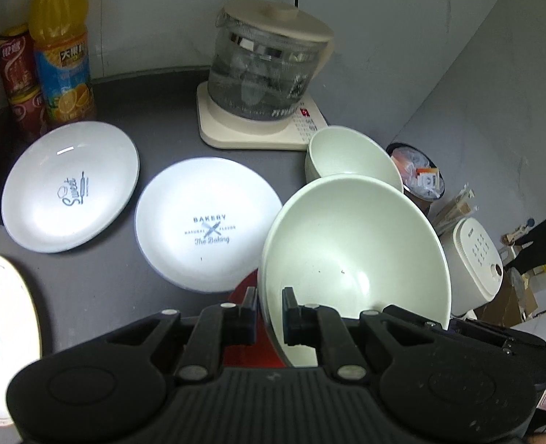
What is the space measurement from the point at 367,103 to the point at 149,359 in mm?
835

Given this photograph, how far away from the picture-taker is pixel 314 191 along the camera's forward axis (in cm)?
17.9

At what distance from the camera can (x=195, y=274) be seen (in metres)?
0.279

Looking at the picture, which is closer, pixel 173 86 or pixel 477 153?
pixel 173 86

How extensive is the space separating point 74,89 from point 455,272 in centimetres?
75.9

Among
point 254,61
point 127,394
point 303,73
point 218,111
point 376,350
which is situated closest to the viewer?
point 127,394

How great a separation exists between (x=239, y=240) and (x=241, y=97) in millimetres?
191

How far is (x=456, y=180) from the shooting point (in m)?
0.790

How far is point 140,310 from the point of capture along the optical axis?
253 millimetres

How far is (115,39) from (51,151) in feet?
0.652

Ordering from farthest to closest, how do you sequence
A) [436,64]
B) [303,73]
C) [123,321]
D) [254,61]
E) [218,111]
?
[436,64] → [218,111] → [303,73] → [254,61] → [123,321]

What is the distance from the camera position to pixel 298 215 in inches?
7.32

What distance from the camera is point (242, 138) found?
0.384 metres

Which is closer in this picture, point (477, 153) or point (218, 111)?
point (218, 111)

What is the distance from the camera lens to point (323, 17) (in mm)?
414

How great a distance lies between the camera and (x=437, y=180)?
2.392 ft

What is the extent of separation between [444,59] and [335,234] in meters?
0.845

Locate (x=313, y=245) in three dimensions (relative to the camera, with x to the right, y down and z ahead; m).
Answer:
(0.031, 0.018, 0.207)

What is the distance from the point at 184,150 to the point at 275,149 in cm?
14.4

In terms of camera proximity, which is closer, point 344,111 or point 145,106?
point 145,106

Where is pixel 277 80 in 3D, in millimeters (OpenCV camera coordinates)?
(6, -180, 314)

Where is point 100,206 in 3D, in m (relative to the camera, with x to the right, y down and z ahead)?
(-0.211, -0.020, 0.284)

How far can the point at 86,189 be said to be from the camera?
0.954ft
